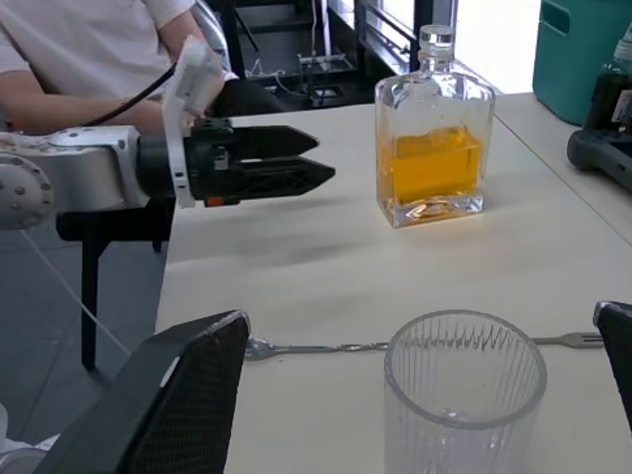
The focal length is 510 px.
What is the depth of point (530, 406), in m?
0.191
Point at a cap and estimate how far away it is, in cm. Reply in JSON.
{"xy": [628, 45], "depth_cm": 51.3}
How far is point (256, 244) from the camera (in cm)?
44.0
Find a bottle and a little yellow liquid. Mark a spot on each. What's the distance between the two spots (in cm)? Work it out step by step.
Bottle: pixel (616, 82), depth ≈ 52.8 cm
Little yellow liquid: pixel (431, 169), depth ≈ 43.8 cm
Gap in the image plane ≈ 23.4 cm
Depth gap = 52.8 - 43.8 = 9.0 cm
Distance = √(gap in the image plane² + depth gap²) = √(23.4² + 9.0²) = 25.1 cm
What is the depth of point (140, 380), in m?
0.067
